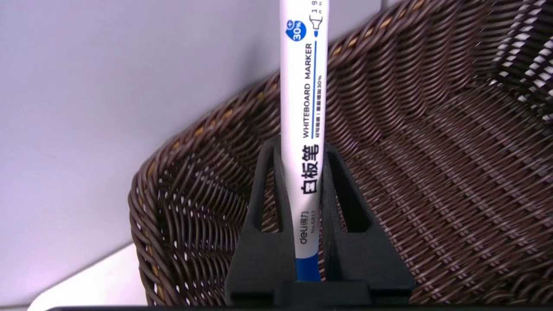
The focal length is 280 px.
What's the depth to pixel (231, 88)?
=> I'd estimate 158 mm.
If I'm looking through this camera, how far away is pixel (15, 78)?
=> 106 mm from the camera.
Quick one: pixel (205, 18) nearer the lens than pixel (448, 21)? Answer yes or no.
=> yes
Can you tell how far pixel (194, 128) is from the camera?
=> Around 159 mm.
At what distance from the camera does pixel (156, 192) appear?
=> About 153 mm.
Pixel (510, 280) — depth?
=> I'd estimate 172 mm.
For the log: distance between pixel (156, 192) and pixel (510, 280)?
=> About 220 mm apart.
